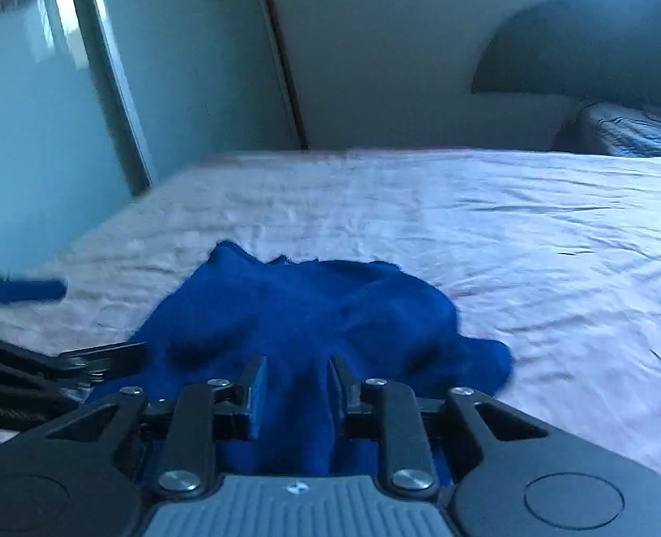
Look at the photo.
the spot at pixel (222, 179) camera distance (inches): 26.6
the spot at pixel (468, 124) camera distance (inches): 50.2
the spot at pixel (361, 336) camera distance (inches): 8.9
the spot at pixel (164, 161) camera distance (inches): 40.8
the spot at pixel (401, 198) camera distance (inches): 18.5
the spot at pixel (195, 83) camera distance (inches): 42.8
